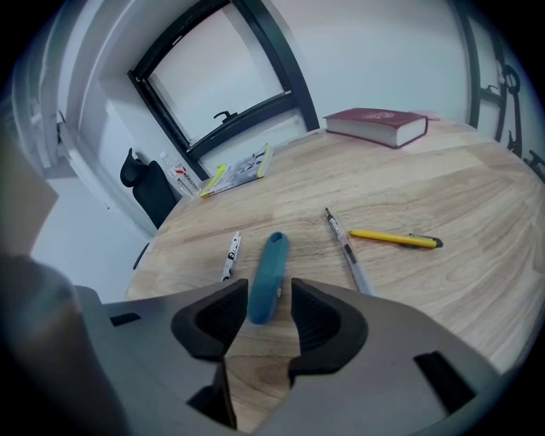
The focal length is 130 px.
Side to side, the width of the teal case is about 3.0 cm.
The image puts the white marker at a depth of 18.0 cm.
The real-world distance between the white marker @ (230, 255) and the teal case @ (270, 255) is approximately 7.0 cm.
